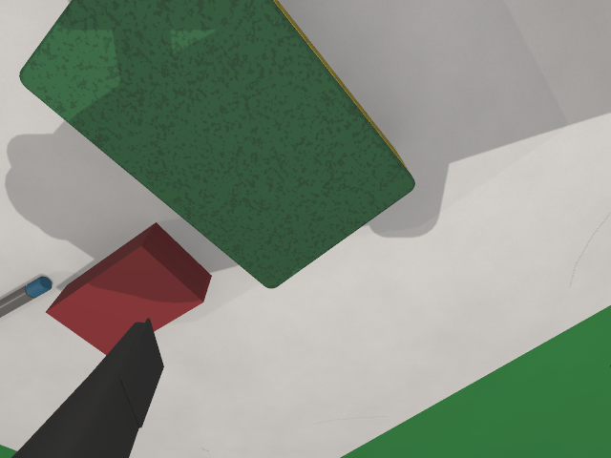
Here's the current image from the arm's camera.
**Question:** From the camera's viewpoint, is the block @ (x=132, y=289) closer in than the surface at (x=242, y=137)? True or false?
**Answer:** False.

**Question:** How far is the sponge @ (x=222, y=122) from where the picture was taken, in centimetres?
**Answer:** Looks like 12.7 centimetres.

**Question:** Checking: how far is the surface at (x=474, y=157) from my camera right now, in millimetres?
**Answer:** The depth is 169 millimetres.

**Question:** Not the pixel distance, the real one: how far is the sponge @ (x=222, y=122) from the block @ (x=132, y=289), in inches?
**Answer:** That's roughly 3.8 inches.

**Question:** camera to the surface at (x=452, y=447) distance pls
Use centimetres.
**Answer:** Estimated at 28.5 centimetres.

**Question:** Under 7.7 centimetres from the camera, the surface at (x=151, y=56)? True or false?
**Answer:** False.

